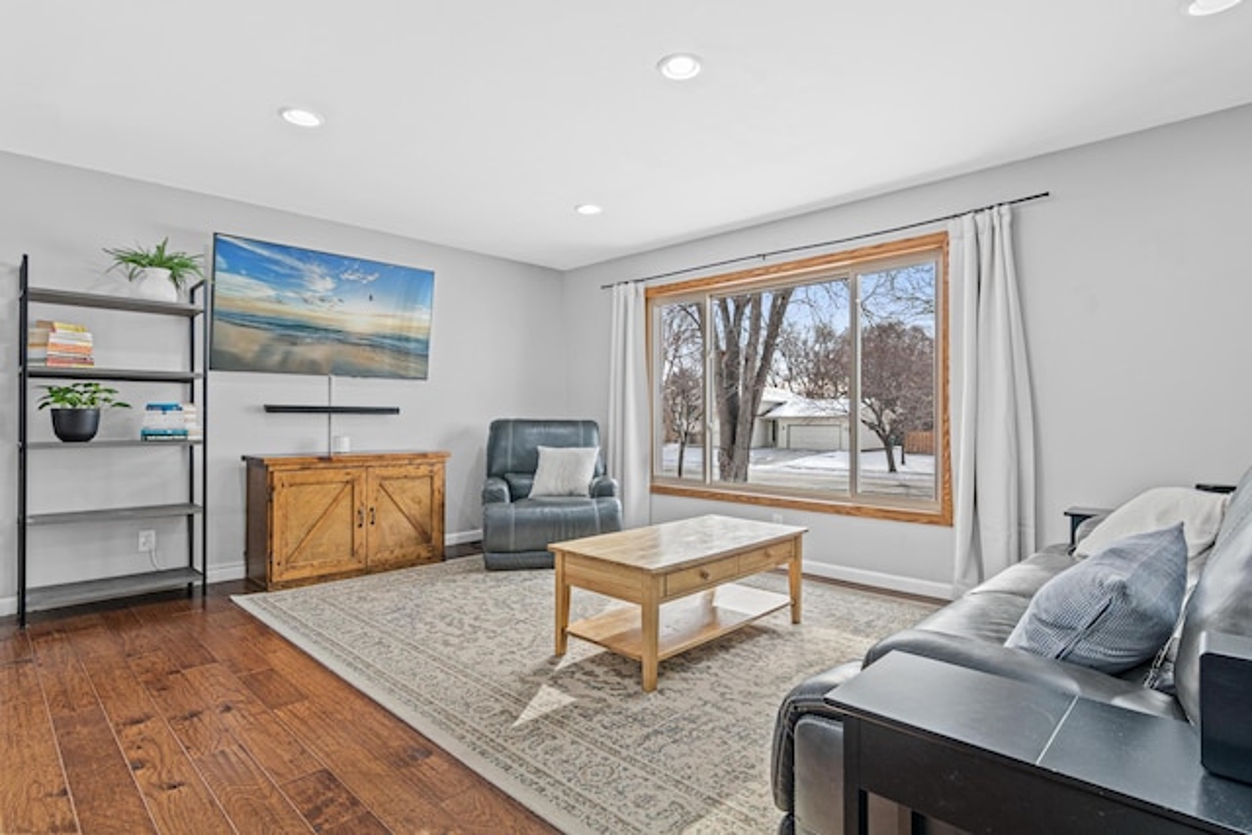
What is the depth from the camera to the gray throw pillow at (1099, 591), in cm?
130.1
